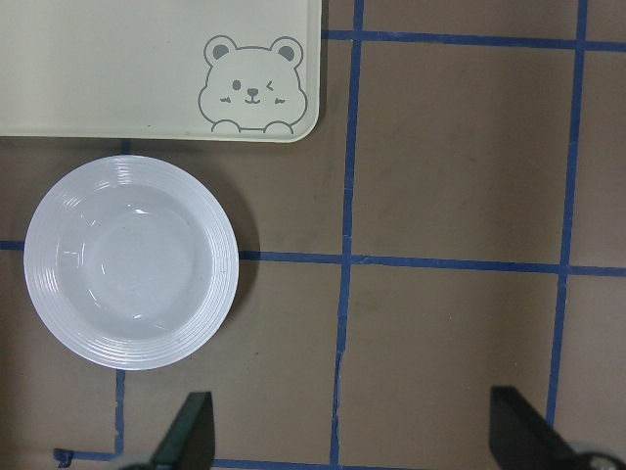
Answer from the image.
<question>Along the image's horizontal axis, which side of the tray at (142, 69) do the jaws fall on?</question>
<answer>right</answer>
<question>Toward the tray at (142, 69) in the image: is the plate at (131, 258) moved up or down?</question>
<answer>up</answer>
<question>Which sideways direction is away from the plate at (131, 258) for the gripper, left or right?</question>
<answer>right</answer>
